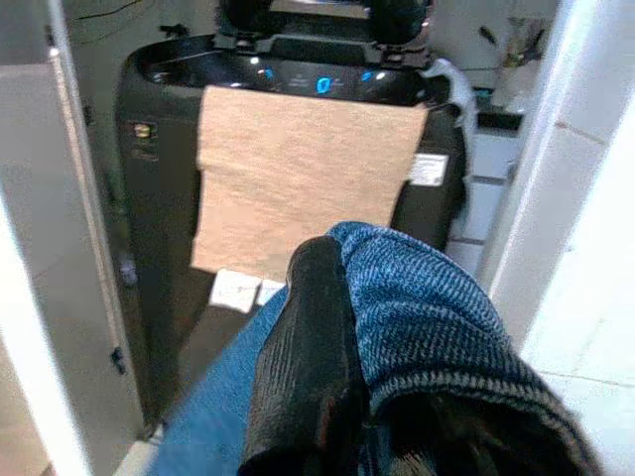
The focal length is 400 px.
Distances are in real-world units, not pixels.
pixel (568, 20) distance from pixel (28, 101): 0.615 m
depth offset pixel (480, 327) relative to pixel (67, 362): -0.535 m
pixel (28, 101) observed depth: 0.487 m
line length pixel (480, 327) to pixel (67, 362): 0.690 m
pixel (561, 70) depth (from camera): 0.423 m
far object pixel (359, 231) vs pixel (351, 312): pixel (359, 231)
